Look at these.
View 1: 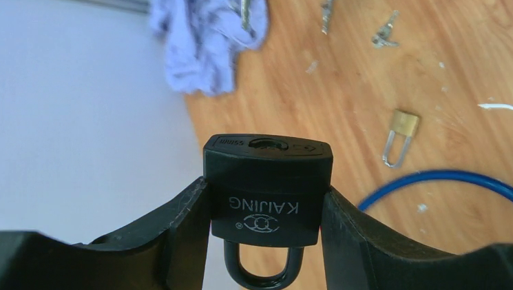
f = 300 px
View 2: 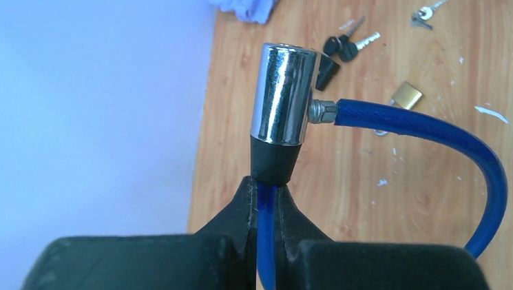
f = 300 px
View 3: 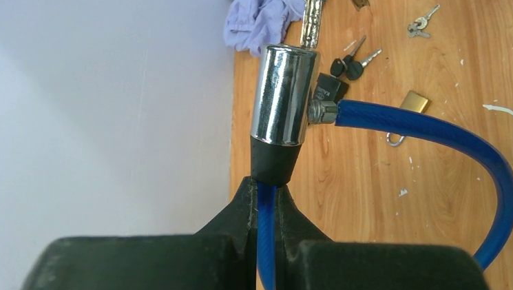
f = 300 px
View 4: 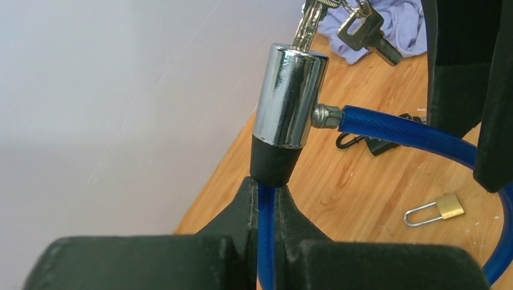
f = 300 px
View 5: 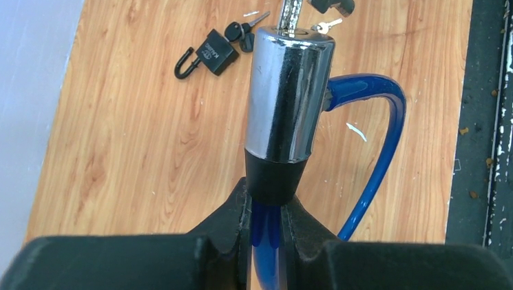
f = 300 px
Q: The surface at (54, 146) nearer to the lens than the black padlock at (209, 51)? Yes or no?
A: No
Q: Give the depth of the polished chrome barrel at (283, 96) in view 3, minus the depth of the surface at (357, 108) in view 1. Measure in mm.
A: -292 mm
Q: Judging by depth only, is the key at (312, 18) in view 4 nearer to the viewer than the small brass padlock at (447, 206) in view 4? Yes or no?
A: Yes
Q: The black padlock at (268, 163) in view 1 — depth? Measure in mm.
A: 120 mm
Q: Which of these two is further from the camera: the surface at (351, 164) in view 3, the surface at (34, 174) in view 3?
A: The surface at (34, 174) in view 3
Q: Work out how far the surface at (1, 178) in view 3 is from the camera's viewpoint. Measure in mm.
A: 535 mm
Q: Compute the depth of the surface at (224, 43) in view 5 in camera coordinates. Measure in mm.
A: 445 mm
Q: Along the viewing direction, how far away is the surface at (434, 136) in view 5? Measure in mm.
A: 332 mm
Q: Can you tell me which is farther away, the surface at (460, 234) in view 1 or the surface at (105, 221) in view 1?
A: The surface at (105, 221) in view 1
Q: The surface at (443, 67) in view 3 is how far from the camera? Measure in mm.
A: 347 mm
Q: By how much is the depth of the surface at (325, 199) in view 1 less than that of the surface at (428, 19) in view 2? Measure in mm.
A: 237 mm
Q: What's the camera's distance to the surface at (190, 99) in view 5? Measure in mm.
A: 486 mm
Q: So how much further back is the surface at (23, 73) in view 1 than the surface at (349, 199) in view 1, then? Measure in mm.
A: 183 mm
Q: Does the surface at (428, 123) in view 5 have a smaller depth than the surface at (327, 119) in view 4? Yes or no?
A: No
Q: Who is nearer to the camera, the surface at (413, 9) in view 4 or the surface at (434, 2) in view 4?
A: The surface at (434, 2) in view 4
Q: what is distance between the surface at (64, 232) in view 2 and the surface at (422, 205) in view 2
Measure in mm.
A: 597 mm
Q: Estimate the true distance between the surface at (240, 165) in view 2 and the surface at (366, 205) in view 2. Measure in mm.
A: 281 mm
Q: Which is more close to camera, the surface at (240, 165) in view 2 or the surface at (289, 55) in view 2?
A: The surface at (289, 55) in view 2
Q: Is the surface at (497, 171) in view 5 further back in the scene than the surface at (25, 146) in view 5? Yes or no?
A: No
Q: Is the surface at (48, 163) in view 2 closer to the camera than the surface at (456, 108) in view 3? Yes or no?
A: No
